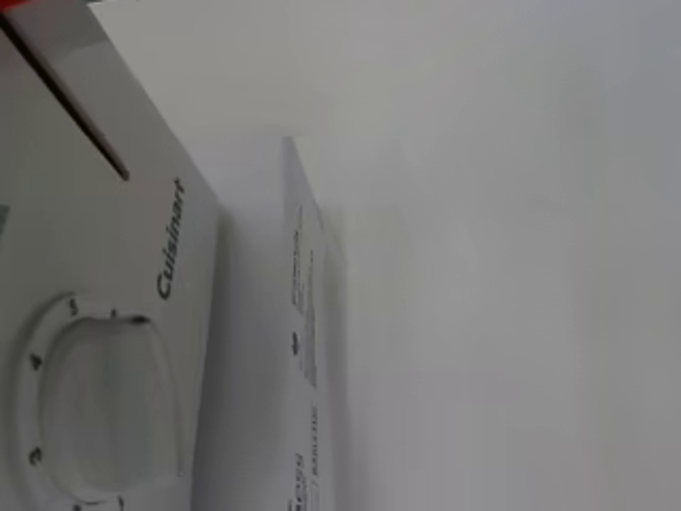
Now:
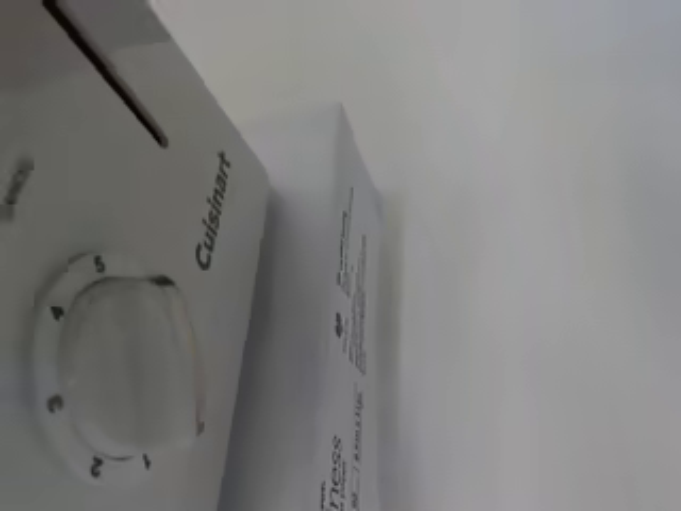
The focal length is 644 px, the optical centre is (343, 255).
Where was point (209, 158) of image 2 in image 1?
[166, 185]
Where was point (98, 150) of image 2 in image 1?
[65, 191]
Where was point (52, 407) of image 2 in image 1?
[33, 460]
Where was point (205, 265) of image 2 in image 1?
[165, 294]
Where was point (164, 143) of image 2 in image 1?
[126, 176]
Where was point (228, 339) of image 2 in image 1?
[190, 366]
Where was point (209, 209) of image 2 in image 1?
[168, 238]
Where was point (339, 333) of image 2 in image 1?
[295, 351]
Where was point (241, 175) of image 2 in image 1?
[194, 199]
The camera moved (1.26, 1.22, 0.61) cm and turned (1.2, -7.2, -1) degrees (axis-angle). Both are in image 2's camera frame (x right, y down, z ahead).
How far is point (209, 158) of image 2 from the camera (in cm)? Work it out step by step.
In image 1: (166, 185)
Lens distortion: small
Corrected for the turn = (166, 185) rotated by (-1.2, 7.2, 1) degrees = (252, 198)
Shift in x = 252 - 209 = 43 px
Pixels from centre = 252 - 343 = -91 px
Depth = (focal length * move right - pixels from centre * move ahead) / shift = (644 * 1.26 - (-91) * 0.61) / 43 = (811.44 - (-55.51)) / 43 = 866.95 / 43 = 20.2 cm
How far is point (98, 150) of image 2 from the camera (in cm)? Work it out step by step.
In image 1: (65, 191)
Lens distortion: small
Corrected for the turn = (65, 191) rotated by (-1.2, 7.2, 1) degrees = (158, 203)
Shift in x = 158 - 98 = 60 px
Pixels from centre = 158 - 343 = -185 px
Depth = (focal length * move right - pixels from centre * move ahead) / shift = (644 * 1.26 - (-185) * 0.61) / 60 = (811.44 - (-112.85)) / 60 = 924.29 / 60 = 15.4 cm
